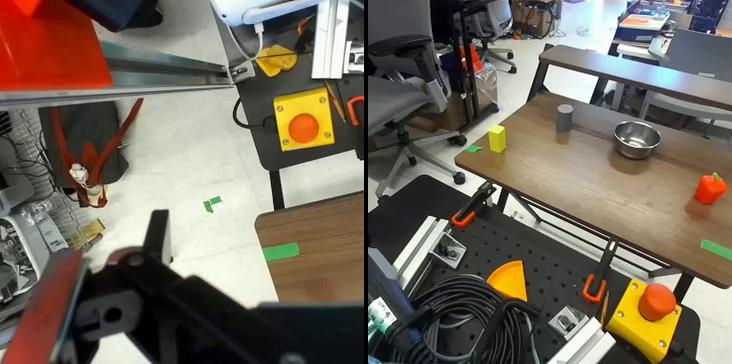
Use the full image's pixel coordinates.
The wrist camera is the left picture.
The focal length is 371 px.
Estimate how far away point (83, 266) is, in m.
0.109
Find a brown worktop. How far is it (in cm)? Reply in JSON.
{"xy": [337, 227], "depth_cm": 61.0}
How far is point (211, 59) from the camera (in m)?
1.305
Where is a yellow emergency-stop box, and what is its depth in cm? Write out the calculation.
Location: (303, 124)
Endpoints: (277, 124), (330, 115)
Span in the image = sqrt((330 - 277)^2 + (124 - 115)^2) = 54 px
Actual span: about 7.4 cm
Distance from the camera = focal length * actual span / span in the image = 371 * 7.4 / 54 = 50.8 cm
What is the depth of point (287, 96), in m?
0.533
